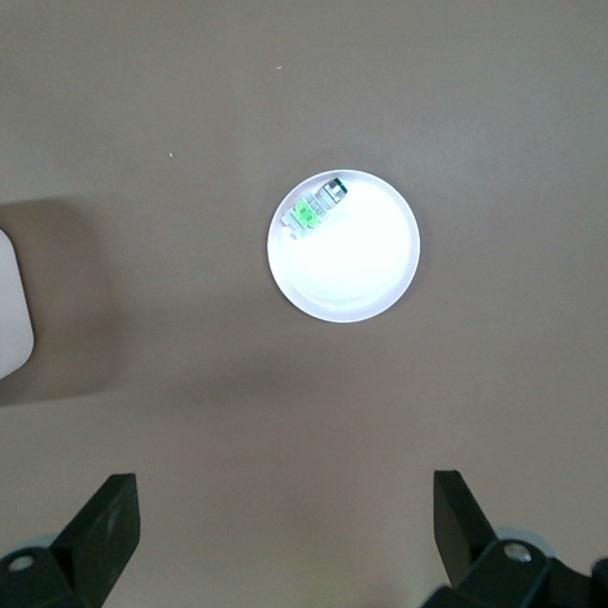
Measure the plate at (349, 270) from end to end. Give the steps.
True size ≈ 18.4 cm
Edges: (343, 170), (343, 322)
Size in the image = 322 - 170 = 152 px
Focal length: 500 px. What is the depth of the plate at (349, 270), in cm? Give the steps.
Depth = focal length * true size / size in the image = 500 * 18.4 / 152 = 60.5 cm
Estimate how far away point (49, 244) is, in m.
0.632
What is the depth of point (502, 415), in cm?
64.9
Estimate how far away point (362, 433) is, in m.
0.658
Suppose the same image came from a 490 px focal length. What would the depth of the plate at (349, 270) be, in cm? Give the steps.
Depth = focal length * true size / size in the image = 490 * 18.4 / 152 = 59.3 cm
